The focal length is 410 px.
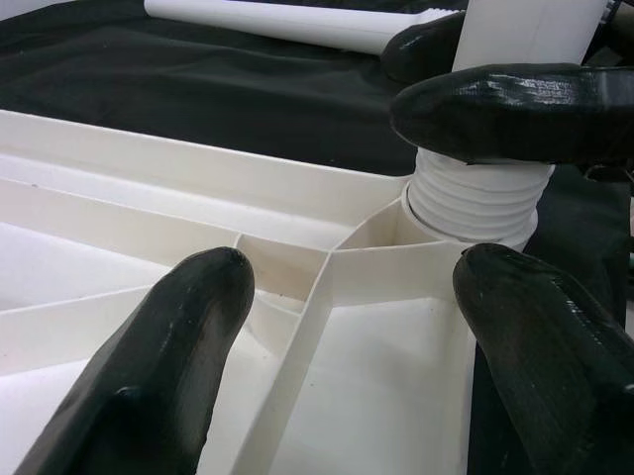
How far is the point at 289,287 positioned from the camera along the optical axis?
0.573ft

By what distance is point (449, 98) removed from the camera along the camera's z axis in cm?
11.3

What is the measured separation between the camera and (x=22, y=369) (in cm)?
15.4

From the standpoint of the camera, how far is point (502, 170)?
0.13 meters

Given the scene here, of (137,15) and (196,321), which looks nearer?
(196,321)

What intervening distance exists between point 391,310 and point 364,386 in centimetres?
3.5

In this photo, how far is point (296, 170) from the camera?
0.20 meters

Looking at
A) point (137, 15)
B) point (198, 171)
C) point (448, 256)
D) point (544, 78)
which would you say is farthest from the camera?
point (137, 15)

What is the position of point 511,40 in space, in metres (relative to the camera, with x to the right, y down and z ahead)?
(0.055, -0.056, 0.114)

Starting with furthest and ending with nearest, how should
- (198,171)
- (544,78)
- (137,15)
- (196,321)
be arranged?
(137,15)
(198,171)
(544,78)
(196,321)

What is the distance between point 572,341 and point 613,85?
0.08 meters

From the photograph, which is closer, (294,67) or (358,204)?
(358,204)

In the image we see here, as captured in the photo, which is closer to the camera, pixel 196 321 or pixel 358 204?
pixel 196 321

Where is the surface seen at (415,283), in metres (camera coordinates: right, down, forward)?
(0.040, 0.020, 0.167)

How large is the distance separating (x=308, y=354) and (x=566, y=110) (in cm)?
11.5

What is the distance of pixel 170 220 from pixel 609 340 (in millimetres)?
169

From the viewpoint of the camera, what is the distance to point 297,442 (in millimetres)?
135

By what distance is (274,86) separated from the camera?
35.4 cm

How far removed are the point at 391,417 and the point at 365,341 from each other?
30 mm

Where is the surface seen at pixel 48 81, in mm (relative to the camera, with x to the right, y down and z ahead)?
(-270, -154, 397)

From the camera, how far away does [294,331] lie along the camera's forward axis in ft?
0.47

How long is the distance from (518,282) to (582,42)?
82mm

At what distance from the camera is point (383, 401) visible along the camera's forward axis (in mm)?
145
